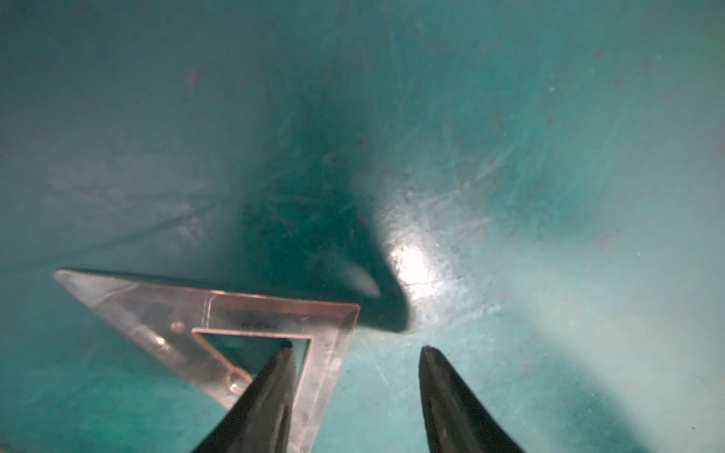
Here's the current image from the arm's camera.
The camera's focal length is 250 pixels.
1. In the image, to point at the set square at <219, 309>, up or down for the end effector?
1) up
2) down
1)
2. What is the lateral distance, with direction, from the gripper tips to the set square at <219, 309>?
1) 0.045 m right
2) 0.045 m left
2)
